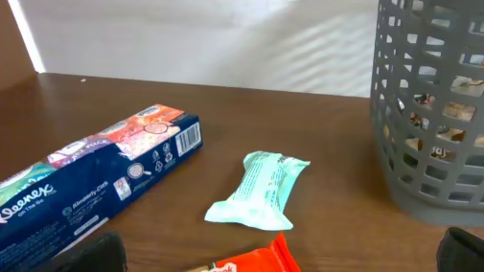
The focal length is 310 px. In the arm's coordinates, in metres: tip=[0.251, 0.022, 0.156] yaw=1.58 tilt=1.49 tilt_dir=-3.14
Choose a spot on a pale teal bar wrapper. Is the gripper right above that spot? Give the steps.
Pale teal bar wrapper: pixel (254, 205)
Spot straight below the gripper: below the picture
Gap right in the picture ≈ -0.024 m
Gap up in the picture ≈ 0.160 m
Picture right, in the arm's axes = (cos(yaw), sin(yaw)) = (cos(1.58), sin(1.58)) = (-0.009, 1.000)
Picture up, in the arm's axes = (-sin(yaw), cos(yaw)) = (-1.000, -0.009)
Move = gap right * picture right + gap up * picture up = -0.024 * (-0.009, 1.000) + 0.160 * (-1.000, -0.009) = (-0.160, -0.025) m
Target = tip + move = (0.251, 0.022) + (-0.160, -0.025) = (0.091, -0.003) m
Length of the move = sqrt((-0.160)^2 + (-0.025)^2) = 0.162 m
Lined up (within 0.02 m)? 0.162 >= 0.02, so no
